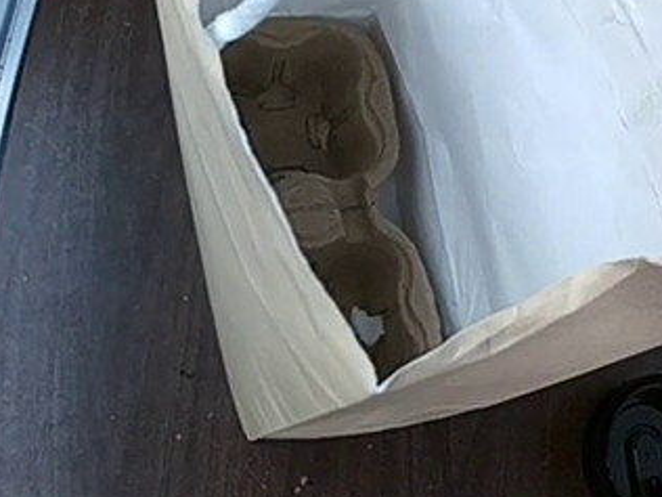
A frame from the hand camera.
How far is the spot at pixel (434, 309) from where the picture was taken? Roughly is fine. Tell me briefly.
Roughly 14 in from the viewpoint.
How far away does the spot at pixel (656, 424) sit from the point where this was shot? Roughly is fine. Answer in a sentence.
I'd say 15 in.
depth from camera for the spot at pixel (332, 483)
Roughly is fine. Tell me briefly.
Around 14 in.
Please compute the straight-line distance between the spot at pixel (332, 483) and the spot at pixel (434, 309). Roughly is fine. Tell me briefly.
roughly 4 in
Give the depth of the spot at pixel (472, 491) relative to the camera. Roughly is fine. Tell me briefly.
15 in from the camera.
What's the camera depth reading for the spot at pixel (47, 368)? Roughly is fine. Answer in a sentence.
It's 14 in away.
